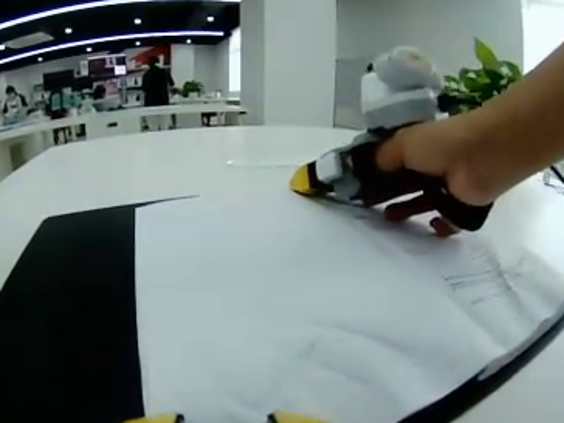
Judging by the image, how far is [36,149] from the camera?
2614mm

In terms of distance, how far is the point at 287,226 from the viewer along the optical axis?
0.920 ft

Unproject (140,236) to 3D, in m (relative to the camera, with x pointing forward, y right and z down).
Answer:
(0.258, -0.119, 0.019)

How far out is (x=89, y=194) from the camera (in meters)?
0.370

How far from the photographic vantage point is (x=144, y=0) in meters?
3.904

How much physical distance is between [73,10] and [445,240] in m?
5.441

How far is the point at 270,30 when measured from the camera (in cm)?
254.3

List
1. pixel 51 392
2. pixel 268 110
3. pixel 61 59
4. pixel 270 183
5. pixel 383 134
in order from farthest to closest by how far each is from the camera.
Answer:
pixel 61 59 > pixel 268 110 > pixel 270 183 > pixel 383 134 > pixel 51 392

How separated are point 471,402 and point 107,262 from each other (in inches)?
9.96

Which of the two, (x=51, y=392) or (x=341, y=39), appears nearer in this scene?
(x=51, y=392)

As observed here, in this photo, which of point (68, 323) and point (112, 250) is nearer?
point (68, 323)

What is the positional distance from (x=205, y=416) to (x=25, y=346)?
4.41 inches

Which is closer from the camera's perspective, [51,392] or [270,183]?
[51,392]

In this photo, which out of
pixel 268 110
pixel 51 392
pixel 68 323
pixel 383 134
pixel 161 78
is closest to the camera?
pixel 51 392

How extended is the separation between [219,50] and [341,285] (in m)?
7.313

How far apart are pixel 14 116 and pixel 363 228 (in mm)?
5898

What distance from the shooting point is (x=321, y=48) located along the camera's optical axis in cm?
279.7

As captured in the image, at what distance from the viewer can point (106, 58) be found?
405.8cm

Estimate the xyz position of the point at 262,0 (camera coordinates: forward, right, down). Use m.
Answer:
(2.455, -0.077, -1.879)

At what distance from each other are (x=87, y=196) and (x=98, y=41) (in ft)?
22.225

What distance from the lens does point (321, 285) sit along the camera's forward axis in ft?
0.650

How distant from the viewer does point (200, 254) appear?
0.230 m

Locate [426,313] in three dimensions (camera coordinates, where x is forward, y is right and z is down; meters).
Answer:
(0.174, 0.088, 0.056)
